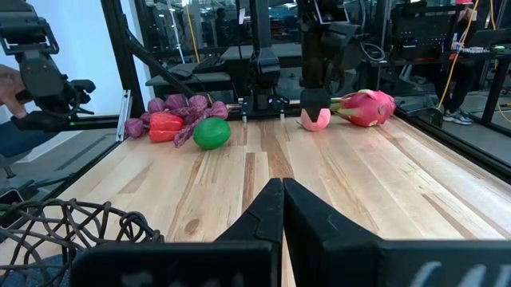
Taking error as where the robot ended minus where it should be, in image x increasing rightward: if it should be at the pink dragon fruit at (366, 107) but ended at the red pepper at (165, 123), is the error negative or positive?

negative

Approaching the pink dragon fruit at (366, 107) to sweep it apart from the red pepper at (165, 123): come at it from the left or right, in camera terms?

left

